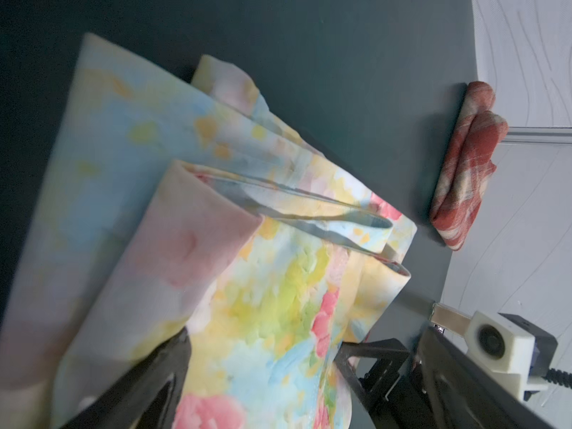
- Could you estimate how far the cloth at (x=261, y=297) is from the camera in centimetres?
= 11.2
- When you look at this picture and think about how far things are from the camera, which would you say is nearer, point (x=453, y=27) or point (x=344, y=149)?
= point (x=344, y=149)
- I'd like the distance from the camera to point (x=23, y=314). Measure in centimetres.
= 7.1
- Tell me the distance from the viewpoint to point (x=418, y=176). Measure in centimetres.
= 26.9
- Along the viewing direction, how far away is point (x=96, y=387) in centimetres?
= 7.8
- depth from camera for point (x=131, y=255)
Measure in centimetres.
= 7.7
